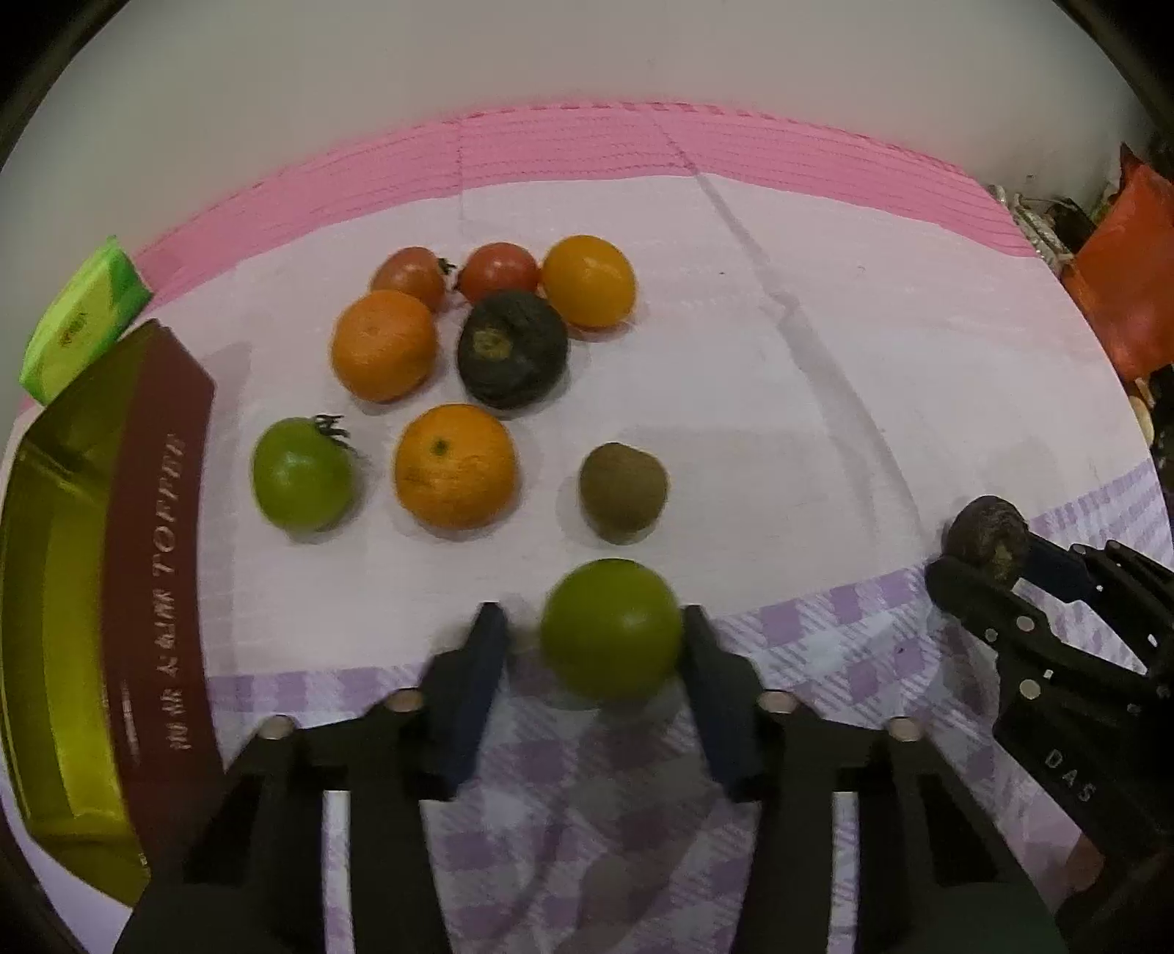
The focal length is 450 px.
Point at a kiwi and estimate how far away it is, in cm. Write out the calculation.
Location: (622, 481)
Opposite edges: (578, 477), (662, 511)
Span in pixels = sqrt((662 - 578)**2 + (511 - 477)**2) = 91 px
True span ~ 2.6 cm
Depth = focal length * true span / span in pixels = 450 * 2.6 / 91 = 12.9 cm
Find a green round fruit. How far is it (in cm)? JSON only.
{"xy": [610, 629], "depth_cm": 9.7}
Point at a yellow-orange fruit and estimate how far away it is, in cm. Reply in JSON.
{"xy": [588, 279], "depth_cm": 14.7}
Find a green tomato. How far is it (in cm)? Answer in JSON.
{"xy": [301, 472], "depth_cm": 11.4}
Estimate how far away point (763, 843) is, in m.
0.05
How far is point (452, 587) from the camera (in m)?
0.13
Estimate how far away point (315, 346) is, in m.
0.17
